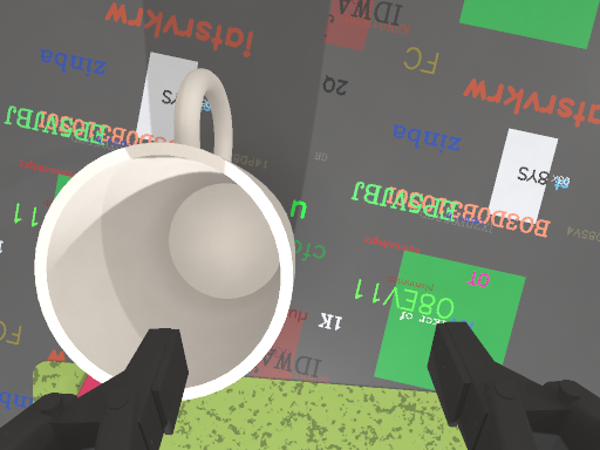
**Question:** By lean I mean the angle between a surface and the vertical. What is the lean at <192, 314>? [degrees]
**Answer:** 5°.

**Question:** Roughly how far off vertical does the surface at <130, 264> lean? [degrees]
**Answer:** 4°.

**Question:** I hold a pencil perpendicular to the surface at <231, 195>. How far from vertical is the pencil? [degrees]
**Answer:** 0°.

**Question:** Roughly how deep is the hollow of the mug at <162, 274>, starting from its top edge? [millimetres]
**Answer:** 106 mm.

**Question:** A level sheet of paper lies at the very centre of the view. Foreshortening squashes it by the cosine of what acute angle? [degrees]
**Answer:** 5°.

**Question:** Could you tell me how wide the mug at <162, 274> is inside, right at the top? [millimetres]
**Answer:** 86 mm.

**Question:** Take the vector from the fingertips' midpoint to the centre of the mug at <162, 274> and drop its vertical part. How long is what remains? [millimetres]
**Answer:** 56 mm.

